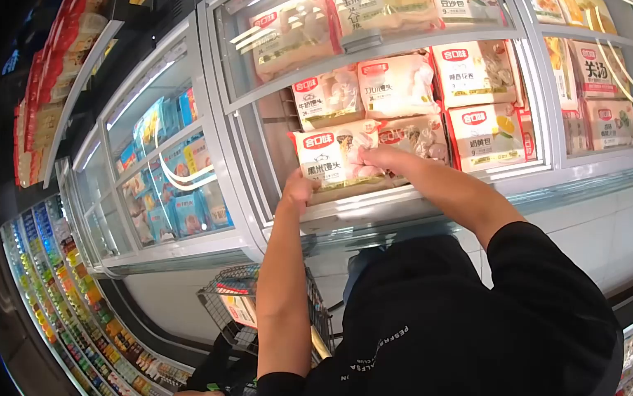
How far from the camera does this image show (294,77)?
1.622 feet

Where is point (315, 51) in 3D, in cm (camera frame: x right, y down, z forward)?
(-1.7, -36.0, 55.3)

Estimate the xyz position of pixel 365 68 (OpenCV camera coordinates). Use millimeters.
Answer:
(129, -385, 668)

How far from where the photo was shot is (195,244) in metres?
0.742

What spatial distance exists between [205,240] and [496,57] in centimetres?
101.8

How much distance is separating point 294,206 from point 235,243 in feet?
0.891

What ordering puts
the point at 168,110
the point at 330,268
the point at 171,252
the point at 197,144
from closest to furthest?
the point at 171,252, the point at 168,110, the point at 197,144, the point at 330,268

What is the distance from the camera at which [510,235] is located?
25.3 cm

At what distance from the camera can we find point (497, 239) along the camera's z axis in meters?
0.262

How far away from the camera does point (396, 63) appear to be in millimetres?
625

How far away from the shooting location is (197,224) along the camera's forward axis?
1135mm

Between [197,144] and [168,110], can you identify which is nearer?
[168,110]

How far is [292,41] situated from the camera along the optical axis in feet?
1.811

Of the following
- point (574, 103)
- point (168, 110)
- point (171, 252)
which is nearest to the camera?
point (574, 103)

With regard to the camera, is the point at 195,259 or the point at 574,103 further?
the point at 195,259

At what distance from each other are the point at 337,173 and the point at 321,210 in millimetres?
105

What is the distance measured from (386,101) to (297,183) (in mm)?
353

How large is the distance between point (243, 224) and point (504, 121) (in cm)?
78.7

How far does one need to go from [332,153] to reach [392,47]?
294 millimetres

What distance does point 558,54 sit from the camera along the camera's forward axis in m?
0.377

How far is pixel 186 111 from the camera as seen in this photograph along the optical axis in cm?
97.7

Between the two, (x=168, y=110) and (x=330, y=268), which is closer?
(x=168, y=110)

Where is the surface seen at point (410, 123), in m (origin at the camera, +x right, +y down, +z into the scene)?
(0.267, -0.223, 0.684)
